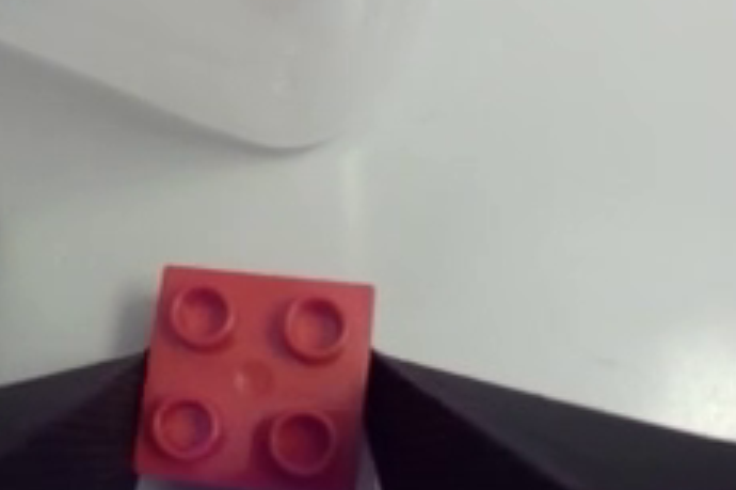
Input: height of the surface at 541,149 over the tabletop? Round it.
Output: 0 cm.
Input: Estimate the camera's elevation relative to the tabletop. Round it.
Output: 12 cm.
